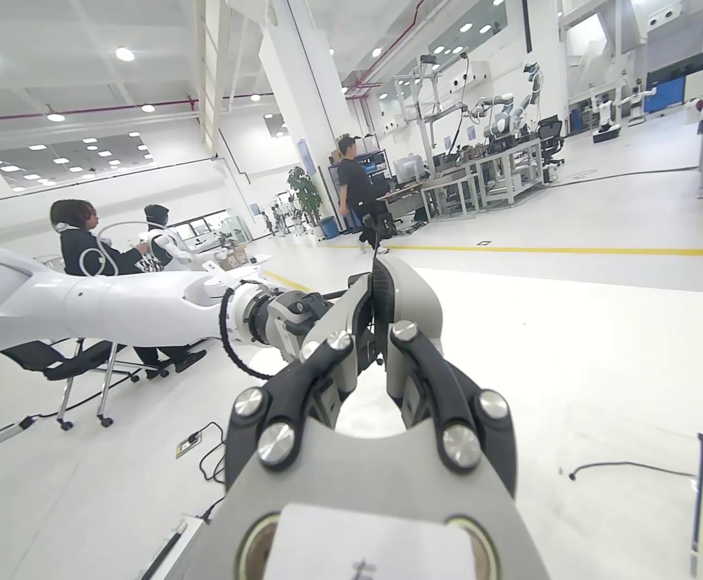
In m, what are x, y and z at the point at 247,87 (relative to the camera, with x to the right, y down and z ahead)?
(-3.032, -4.468, 5.940)

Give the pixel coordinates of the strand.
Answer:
(626, 463)

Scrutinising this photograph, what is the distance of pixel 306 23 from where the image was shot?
168.52 inches

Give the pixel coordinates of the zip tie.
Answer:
(376, 252)

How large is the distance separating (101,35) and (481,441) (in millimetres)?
6851

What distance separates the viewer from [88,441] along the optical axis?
66.39 inches

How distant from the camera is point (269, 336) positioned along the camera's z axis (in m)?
0.260

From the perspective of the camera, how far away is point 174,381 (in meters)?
2.063

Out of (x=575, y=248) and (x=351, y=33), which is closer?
(x=575, y=248)

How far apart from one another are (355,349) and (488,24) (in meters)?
7.642

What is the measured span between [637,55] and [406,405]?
7.929 meters

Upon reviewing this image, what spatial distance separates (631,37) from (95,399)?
9348 millimetres

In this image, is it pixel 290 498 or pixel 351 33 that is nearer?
pixel 290 498

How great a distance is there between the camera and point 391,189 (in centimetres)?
441.0

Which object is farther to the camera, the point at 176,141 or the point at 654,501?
the point at 176,141

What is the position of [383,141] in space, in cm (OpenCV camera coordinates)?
(28.4, -329.3, 618.6)

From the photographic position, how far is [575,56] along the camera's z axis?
497.6cm

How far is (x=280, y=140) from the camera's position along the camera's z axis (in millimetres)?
6637

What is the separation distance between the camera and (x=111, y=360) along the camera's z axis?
1.838 metres
